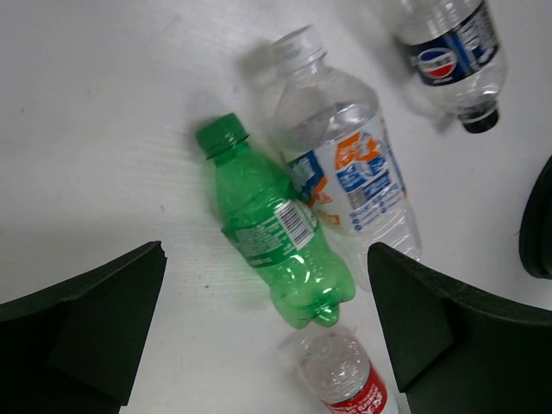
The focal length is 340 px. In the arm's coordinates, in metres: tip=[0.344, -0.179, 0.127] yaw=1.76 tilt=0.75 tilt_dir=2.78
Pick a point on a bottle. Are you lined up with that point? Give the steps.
Bottle: at (271, 228)
Spot straight below the gripper: (206, 199)
Offset right in the image ~ 0.026 m
Offset up in the image ~ -0.009 m
Image right, in the arm's axes = (cos(yaw), sin(yaw)) = (cos(1.76), sin(1.76)) = (-0.188, 0.982)
Image up, in the arm's axes = (-sin(yaw), cos(yaw)) = (-0.982, -0.188)
Move = offset right * image right + offset up * image up = 0.026 * (-0.188, 0.982) + (-0.009) * (-0.982, -0.188) = (0.004, 0.027) m
Goal = tip + move = (0.344, -0.179) + (0.004, 0.027) = (0.348, -0.152) m
Length of the move = sqrt(0.004**2 + 0.027**2) = 0.027 m
Lined up (within 0.02 m)? 0.027 >= 0.02, so no
